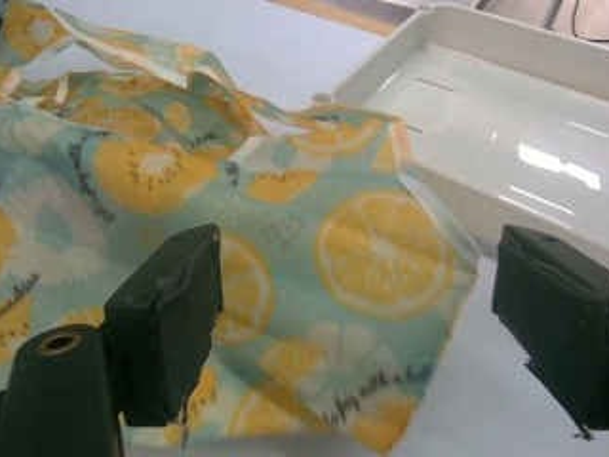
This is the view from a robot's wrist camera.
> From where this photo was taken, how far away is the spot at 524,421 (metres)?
0.192 metres.
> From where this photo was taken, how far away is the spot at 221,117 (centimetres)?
25.6 centimetres.
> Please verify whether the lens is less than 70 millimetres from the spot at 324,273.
No.
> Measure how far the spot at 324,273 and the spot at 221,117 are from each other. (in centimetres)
14.6 centimetres.
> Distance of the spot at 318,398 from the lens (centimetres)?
14.5 centimetres.
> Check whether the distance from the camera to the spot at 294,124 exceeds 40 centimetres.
No.
